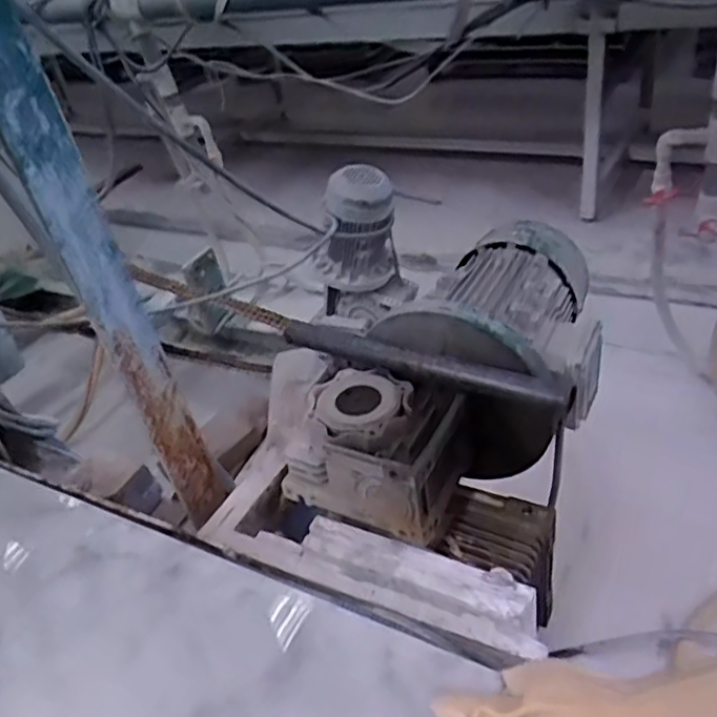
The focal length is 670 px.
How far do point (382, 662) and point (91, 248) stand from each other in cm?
36.6

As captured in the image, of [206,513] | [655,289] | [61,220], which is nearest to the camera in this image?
[61,220]

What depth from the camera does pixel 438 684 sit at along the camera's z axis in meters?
0.433

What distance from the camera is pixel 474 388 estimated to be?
54.7 cm

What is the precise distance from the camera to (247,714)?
1.425ft

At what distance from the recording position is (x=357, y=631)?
472mm

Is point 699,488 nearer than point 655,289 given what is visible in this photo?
Yes

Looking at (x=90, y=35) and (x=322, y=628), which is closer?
(x=322, y=628)

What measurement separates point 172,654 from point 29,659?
0.114m

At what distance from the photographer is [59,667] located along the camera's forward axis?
0.489m

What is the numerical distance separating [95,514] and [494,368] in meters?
0.381

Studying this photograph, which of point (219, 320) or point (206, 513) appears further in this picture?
point (219, 320)

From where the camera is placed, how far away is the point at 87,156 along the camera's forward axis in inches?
89.96

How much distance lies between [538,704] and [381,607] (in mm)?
186

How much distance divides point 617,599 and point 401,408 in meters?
1.256

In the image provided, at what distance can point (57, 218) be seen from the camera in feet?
1.551

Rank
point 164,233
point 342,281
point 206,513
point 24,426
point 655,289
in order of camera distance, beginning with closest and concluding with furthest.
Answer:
1. point 206,513
2. point 24,426
3. point 342,281
4. point 655,289
5. point 164,233

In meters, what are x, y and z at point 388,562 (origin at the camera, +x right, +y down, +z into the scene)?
(0.025, 0.171, 0.555)

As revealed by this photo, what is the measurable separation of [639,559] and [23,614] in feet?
4.699

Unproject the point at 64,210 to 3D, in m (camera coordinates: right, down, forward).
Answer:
(-0.211, -0.106, 0.477)

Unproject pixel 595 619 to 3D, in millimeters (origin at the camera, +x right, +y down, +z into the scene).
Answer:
(558, 615, 1567)

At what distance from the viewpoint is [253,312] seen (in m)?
1.525

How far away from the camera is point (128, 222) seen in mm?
2614
